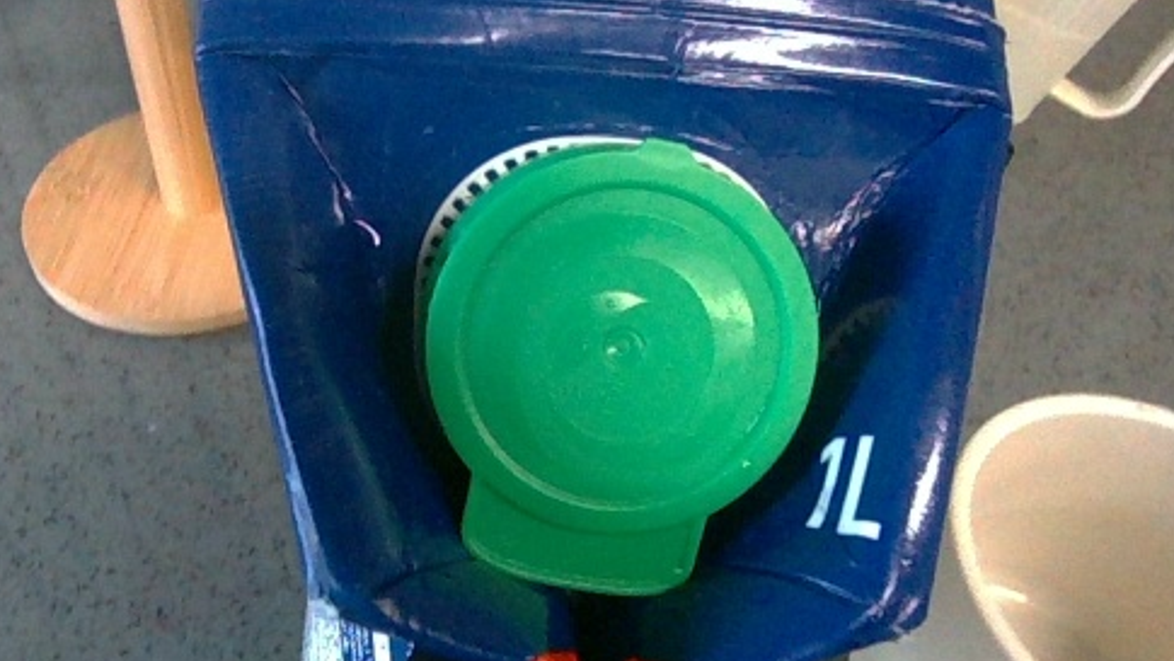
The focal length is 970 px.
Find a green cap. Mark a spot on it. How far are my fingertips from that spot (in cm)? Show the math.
Where the fingertips would meet: pixel (537, 468), depth ≈ 10.2 cm
Green cap: pixel (623, 311), depth ≈ 6.9 cm
Ahead = object depth - fingertip depth = 6.9 - 10.2 = -3.3 cm
Right of the fingertips ≈ 0.3 cm
Down from the fingertips ≈ -1.8 cm
Straight-line distance = sqrt(ahead^2 + right^2 + down^2) = sqrt((-3.3)^2 + 0.3^2 + (-1.8)^2) = 3.8 cm
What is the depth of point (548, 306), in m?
0.069
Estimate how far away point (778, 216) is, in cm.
7.7
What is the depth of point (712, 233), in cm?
6.9
